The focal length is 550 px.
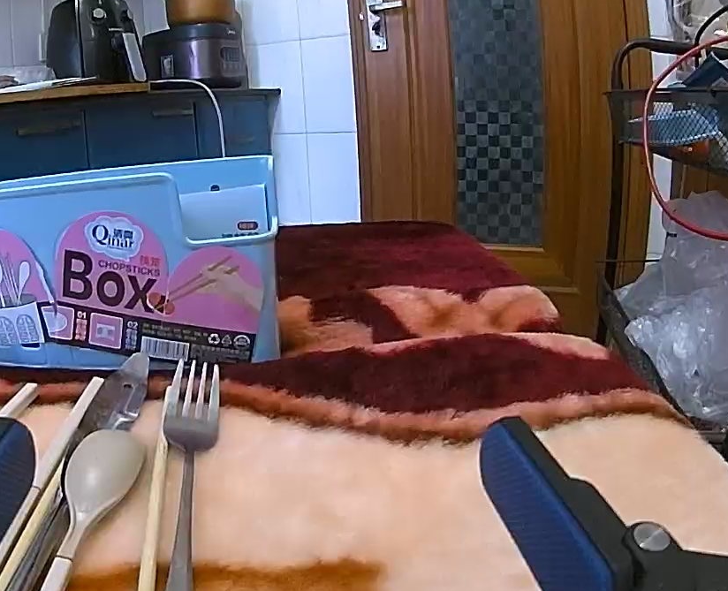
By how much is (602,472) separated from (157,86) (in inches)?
49.04

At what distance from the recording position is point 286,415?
0.232 m

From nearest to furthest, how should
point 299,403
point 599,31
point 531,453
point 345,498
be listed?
point 531,453, point 345,498, point 299,403, point 599,31

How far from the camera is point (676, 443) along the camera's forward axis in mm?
199

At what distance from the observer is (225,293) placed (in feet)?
0.894

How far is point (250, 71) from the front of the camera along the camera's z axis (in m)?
1.608

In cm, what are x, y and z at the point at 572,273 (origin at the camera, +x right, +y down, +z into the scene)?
(59.4, -5.5, 145.9)

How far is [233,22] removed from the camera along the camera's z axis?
1457 millimetres

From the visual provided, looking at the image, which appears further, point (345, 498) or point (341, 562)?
point (345, 498)

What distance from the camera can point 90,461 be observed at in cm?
17.9

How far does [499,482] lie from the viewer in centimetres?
10.6

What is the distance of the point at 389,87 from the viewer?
4.610 ft

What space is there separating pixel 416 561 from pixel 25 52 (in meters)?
1.622

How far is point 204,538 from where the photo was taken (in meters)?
0.160

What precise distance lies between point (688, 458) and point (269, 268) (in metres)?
0.224

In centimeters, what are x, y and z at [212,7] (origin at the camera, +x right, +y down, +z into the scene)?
(-41.3, -84.5, 138.1)

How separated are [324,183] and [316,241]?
3.857 ft

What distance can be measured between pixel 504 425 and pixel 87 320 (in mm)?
235

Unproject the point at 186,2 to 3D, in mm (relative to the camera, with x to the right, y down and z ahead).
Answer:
(-487, -862, 1358)

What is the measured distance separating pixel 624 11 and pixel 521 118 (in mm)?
433

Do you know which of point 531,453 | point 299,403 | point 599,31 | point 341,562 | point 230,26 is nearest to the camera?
point 531,453

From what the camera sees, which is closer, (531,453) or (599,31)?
(531,453)

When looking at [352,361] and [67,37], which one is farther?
[67,37]
